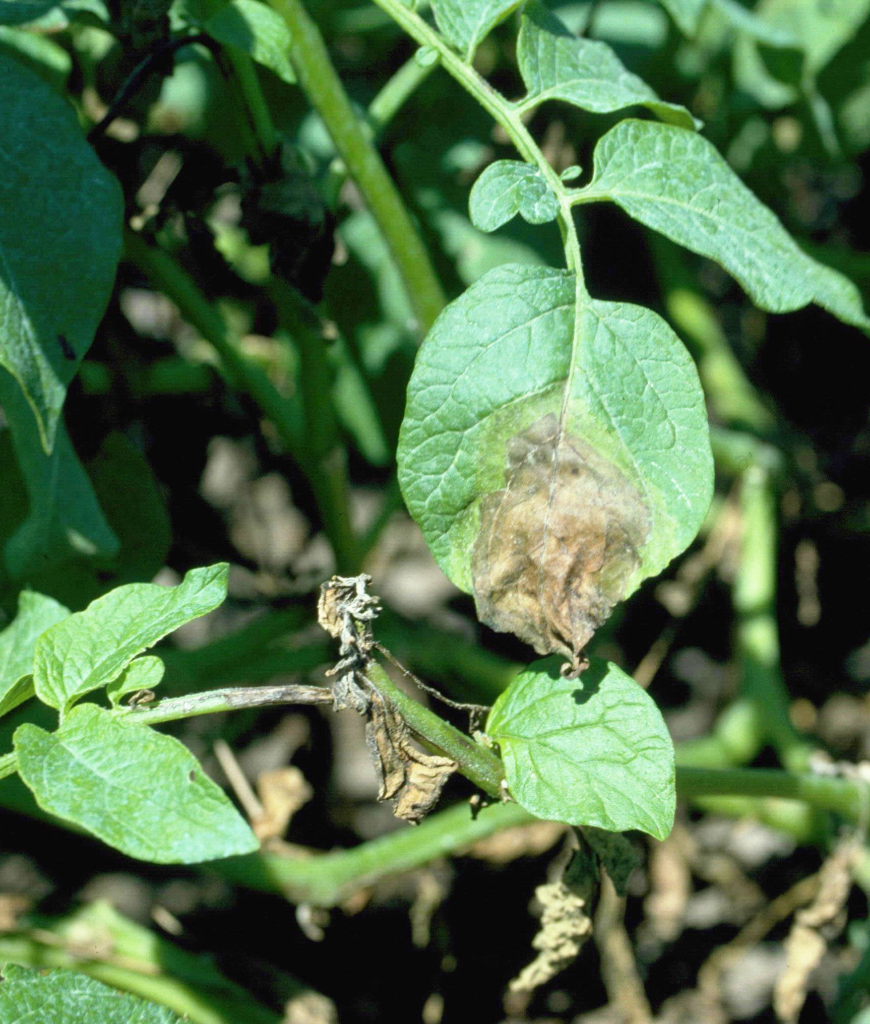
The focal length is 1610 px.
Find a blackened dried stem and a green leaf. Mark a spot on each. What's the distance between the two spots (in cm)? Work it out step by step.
Blackened dried stem: at (222, 701), depth ≈ 22.4 cm
Green leaf: at (552, 451), depth ≈ 24.1 cm
Offset in the image plane ≈ 5.9 cm
Depth offset = 24.1 − 22.4 = 1.7 cm
Total distance = √(offset in the image plane² + depth offset²) = √(5.9² + 1.7²) = 6.1 cm
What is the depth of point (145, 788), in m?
0.211
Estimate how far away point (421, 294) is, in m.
0.304
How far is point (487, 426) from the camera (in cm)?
23.9
